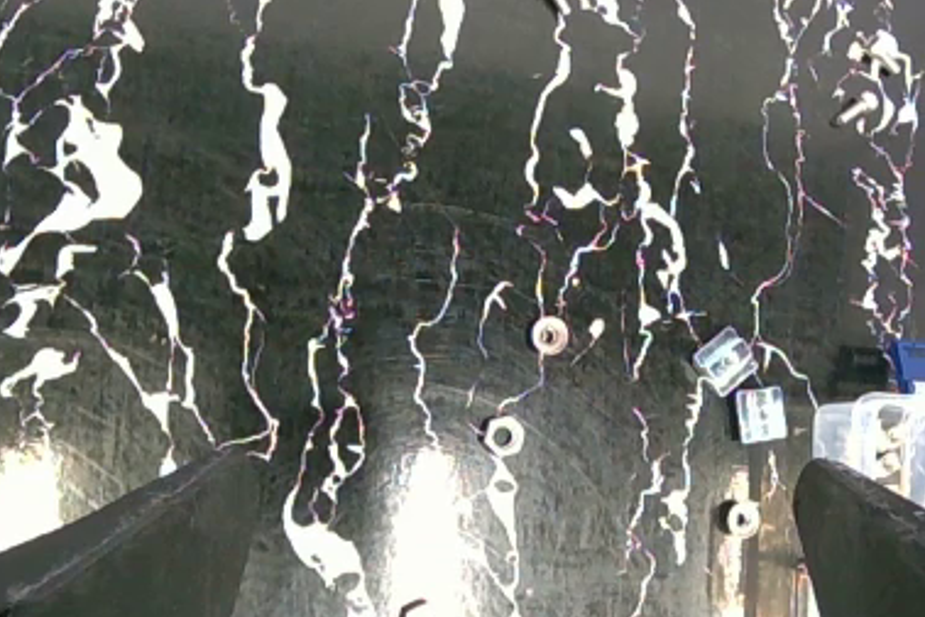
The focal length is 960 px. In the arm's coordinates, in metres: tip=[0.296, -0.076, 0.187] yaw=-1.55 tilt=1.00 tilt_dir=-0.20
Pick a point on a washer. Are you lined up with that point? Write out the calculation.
Washer: pixel (502, 432)
Going straight down, the gripper lands at: (361, 461)
Error right in the image ≈ 0.048 m
Error up in the image ≈ 0.011 m
Image right, in the arm's axes = (cos(yaw), sin(yaw)) = (cos(-1.55), sin(-1.55)) = (0.021, -1.000)
Image up, in the arm's axes = (-sin(yaw), cos(yaw)) = (1.000, 0.021)
Move = error right * image right + error up * image up = 0.048 * (0.021, -1.000) + 0.011 * (1.000, 0.021) = (0.012, -0.048) m
Target = tip + move = (0.296, -0.076) + (0.012, -0.048) = (0.308, -0.124) m
Distance to move = sqrt(0.012^2 + (-0.048)^2) = 0.049 m
Lined up (within 0.02 m)? 0.049 >= 0.02, so no
